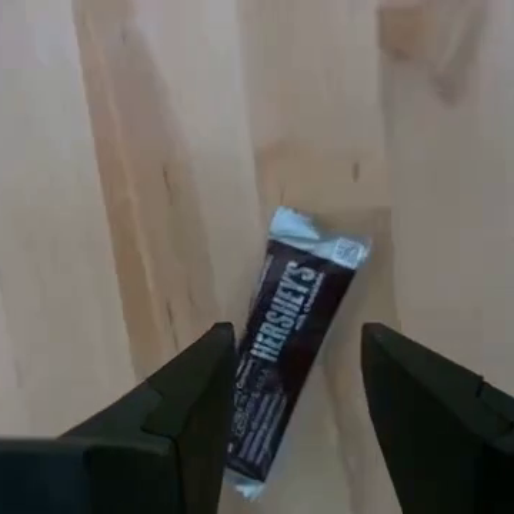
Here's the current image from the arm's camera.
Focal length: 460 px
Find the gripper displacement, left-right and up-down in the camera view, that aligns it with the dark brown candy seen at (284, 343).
left: 2 mm, down: 14 mm

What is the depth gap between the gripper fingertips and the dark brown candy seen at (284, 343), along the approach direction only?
approximately 23 mm

